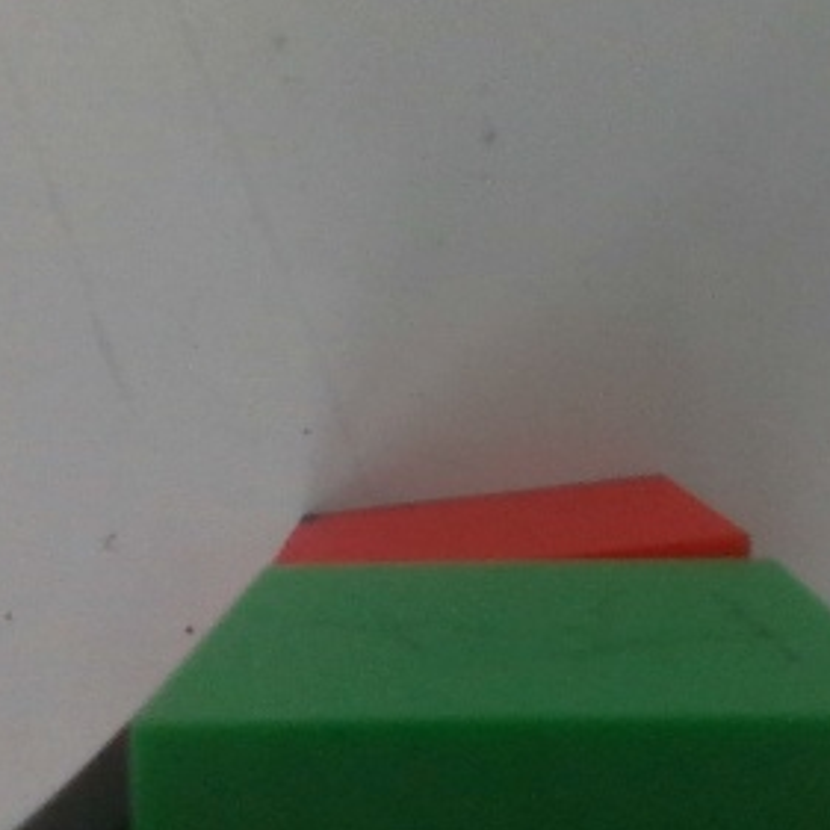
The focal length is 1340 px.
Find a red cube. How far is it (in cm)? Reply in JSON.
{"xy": [515, 524], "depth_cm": 17.0}
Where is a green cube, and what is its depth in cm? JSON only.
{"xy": [539, 754], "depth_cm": 9.9}
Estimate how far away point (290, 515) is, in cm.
18.3
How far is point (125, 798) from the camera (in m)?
0.094
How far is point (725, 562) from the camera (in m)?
0.165
